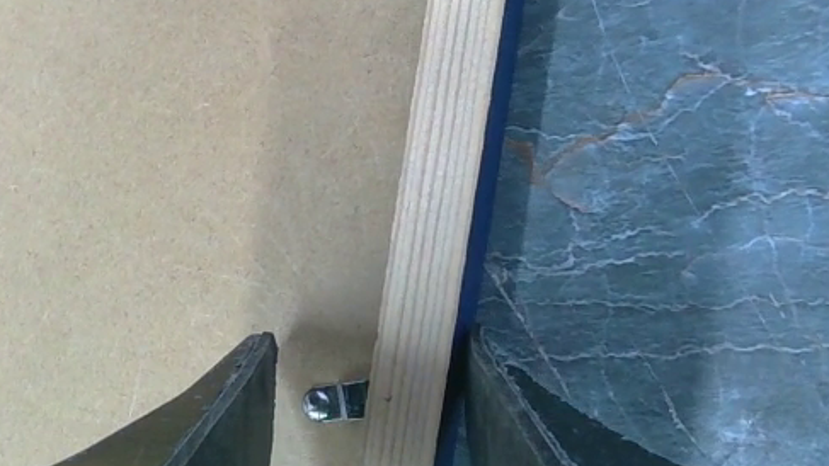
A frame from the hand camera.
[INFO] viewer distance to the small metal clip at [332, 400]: 16 cm.
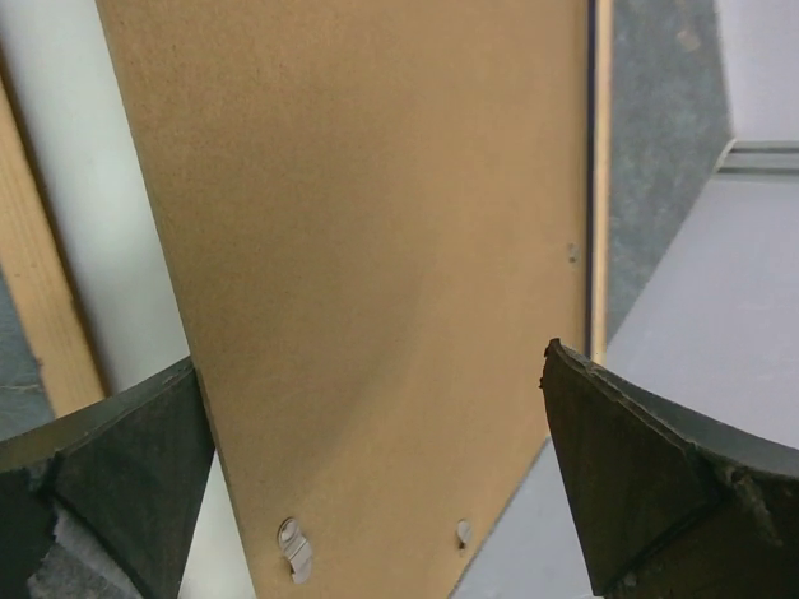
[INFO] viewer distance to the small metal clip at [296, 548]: 17 cm.
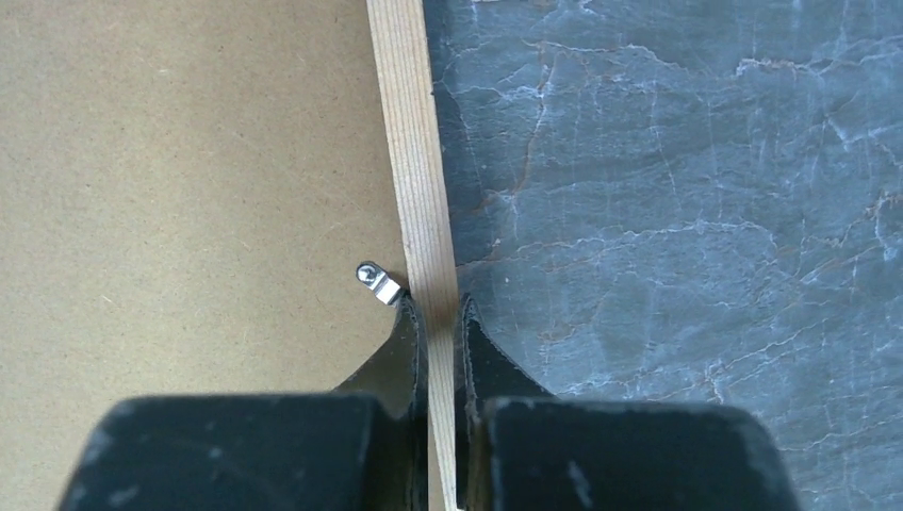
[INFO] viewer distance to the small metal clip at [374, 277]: 15 cm.
